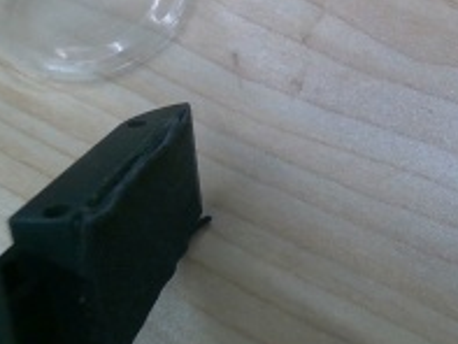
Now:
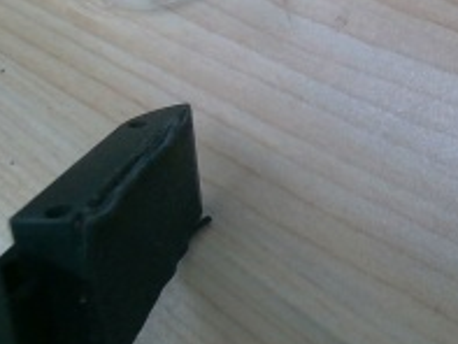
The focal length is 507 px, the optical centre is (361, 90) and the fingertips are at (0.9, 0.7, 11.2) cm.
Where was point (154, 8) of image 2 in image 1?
[94, 78]
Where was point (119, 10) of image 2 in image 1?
[55, 82]
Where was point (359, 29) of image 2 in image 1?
[316, 93]
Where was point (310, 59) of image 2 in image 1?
[264, 131]
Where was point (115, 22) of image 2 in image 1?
[50, 96]
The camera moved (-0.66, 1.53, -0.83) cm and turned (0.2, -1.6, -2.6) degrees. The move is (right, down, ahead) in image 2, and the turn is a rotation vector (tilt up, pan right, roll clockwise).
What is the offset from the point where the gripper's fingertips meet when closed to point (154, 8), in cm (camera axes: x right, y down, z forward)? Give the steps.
Same point in image 1: (94, 78)
Lens distortion: small
Without the rotation = (94, 78) rotated by (-0.2, 1.6, 2.6) degrees = (113, 68)
Disparity in y = 68 - 8 = 60 px
Pixels from centre = 68 - 90 = -22 px
Depth = (focal length * move down - pixels from centre * move ahead) / disparity = (507 * 1.53 - (-22) * (-0.83)) / 60 = (775.71 - 18.26) / 60 = 757.45 / 60 = 12.6 cm
Right of the camera = (x - centre x) * depth / focal length = (154 - 361) * 12.6 / 507 = -5.1 cm
Down from the camera = (y - centre y) * depth / focal length = (8 - 90) * 12.6 / 507 = -2.0 cm
From the fingertips = (right, down, depth) - fingertips = (-5.1, -2.0, 12.6) - (0.9, 0.7, 11.2) = (-6.0, -2.7, 1.4) cm
Would the fingertips close on that exact spot? no
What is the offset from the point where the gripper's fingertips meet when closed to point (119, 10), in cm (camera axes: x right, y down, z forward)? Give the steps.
Same point in image 1: (55, 82)
Lens distortion: small
Without the rotation = (55, 82) rotated by (-0.2, 1.6, 2.6) degrees = (75, 71)
Disparity in y = 71 - 10 = 61 px
Pixels from centre = 71 - 90 = -19 px
Depth = (focal length * move down - pixels from centre * move ahead) / disparity = (507 * 1.53 - (-19) * (-0.83)) / 61 = (775.71 - 15.77) / 61 = 759.94 / 61 = 12.5 cm
Right of the camera = (x - centre x) * depth / focal length = (119 - 361) * 12.5 / 507 = -6.0 cm
Down from the camera = (y - centre y) * depth / focal length = (10 - 90) * 12.5 / 507 = -2.0 cm
From the fingertips = (right, down, depth) - fingertips = (-6.0, -2.0, 12.5) - (0.9, 0.7, 11.2) = (-6.9, -2.7, 1.3) cm
Would the fingertips close on that exact spot? no
